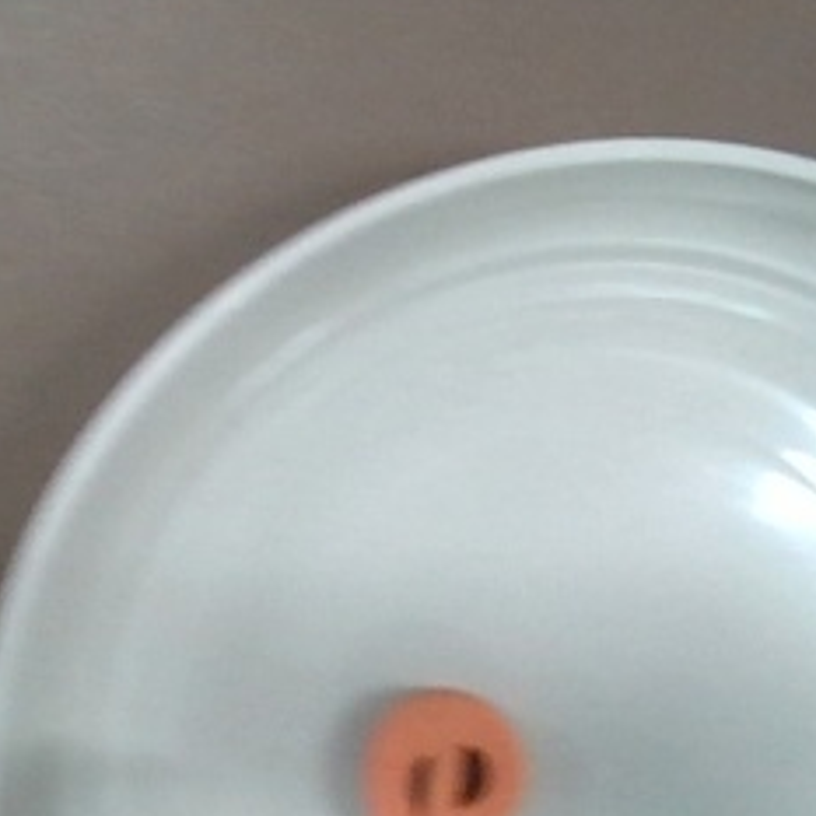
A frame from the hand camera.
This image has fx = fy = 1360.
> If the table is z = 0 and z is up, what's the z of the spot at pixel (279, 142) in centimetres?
0.0 cm.
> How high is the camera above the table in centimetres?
22.0 cm.
